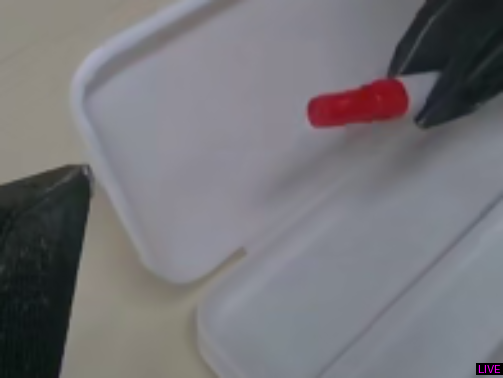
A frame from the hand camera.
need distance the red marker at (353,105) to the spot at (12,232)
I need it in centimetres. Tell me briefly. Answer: Roughly 14.0 cm.
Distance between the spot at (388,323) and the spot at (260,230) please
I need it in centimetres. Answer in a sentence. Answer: It comes to 5.6 cm.
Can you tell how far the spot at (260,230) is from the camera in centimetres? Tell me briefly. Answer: About 24.9 cm.
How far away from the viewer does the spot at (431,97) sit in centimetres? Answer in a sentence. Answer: It's about 20.9 cm away.
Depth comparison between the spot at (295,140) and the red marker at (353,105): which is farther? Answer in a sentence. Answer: The spot at (295,140) is more distant.
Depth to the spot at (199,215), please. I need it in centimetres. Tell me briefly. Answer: 22.6 cm from the camera.
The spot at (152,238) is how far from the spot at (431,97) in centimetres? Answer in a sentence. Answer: It comes to 9.9 cm.
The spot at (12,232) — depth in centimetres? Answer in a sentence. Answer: Its depth is about 7.4 cm.
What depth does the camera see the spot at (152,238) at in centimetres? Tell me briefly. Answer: About 21.7 cm from the camera.
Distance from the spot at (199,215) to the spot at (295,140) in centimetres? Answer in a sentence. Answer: They're about 4.5 cm apart.
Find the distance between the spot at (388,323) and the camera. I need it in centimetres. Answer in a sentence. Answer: The camera is 24.0 cm from the spot at (388,323).
